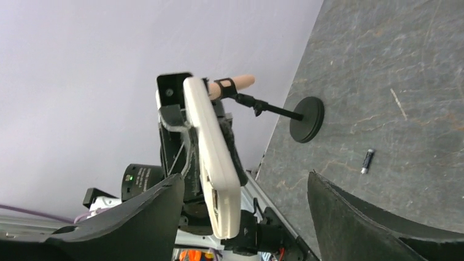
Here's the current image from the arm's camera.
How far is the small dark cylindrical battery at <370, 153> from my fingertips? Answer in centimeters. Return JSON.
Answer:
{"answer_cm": 36.8}
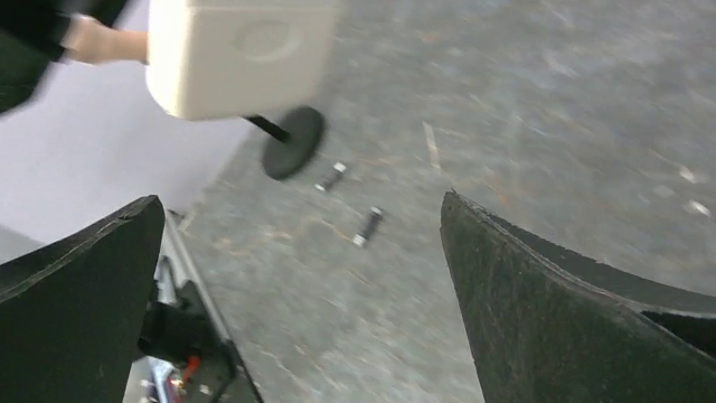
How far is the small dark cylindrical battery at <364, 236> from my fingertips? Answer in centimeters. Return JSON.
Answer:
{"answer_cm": 36.9}
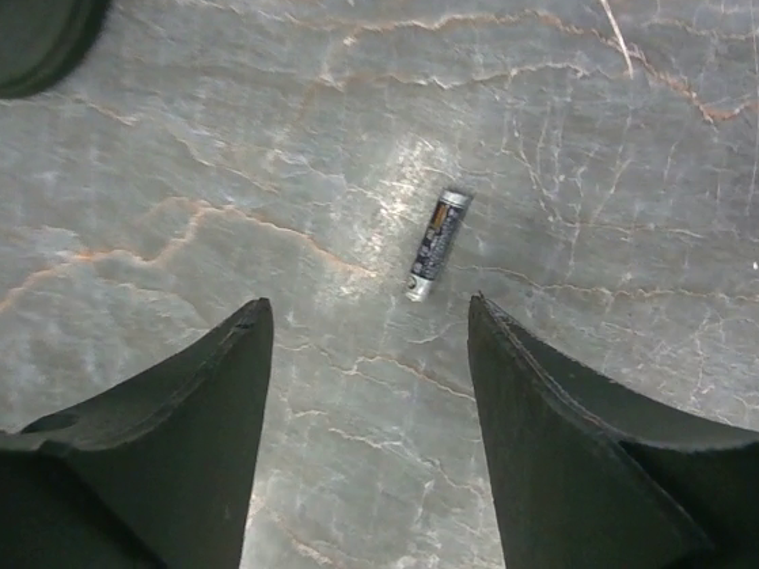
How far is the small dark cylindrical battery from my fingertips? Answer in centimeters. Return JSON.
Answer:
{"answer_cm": 7.8}
